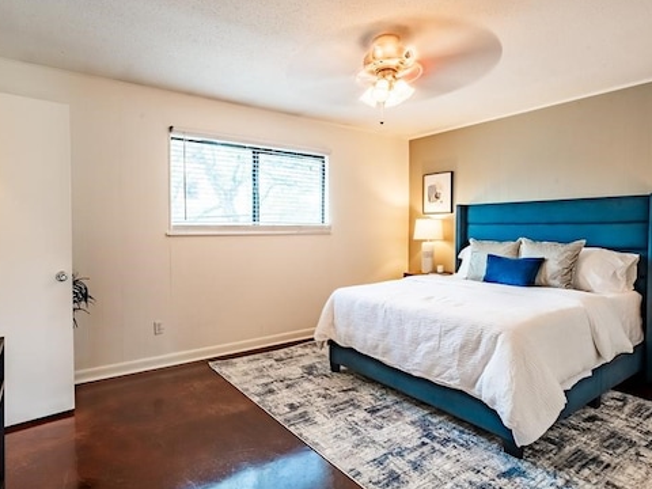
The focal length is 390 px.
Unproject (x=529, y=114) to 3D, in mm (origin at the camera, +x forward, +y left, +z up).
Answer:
(4194, -2027, 1316)

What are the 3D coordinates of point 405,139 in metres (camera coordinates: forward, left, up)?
(5.32, -1.03, 1.40)

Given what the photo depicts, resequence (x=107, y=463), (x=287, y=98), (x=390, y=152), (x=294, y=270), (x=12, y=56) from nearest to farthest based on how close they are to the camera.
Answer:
(x=107, y=463)
(x=12, y=56)
(x=287, y=98)
(x=294, y=270)
(x=390, y=152)

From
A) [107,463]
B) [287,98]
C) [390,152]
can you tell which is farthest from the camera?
[390,152]

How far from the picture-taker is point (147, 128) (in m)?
3.22

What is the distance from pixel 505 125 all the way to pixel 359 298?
266 centimetres

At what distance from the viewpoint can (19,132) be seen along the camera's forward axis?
2253 millimetres

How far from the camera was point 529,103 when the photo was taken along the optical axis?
3.99 meters

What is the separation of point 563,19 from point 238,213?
2.82 m

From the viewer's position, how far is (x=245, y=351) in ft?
12.7

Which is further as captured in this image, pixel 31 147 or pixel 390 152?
pixel 390 152

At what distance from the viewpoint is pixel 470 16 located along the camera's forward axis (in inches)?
90.8

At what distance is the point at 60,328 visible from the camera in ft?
8.02

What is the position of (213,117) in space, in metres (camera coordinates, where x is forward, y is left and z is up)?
(3.60, 1.07, 1.20)

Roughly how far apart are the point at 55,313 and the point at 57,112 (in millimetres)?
1317

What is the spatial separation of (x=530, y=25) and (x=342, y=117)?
6.99 feet

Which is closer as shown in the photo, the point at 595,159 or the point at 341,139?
the point at 595,159

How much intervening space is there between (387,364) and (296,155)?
2.43 meters

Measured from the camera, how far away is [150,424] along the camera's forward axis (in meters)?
2.41

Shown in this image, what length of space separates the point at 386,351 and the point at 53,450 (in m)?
2.12

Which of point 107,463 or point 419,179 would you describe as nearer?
point 107,463

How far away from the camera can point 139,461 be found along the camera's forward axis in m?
2.03

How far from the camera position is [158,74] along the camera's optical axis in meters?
2.96
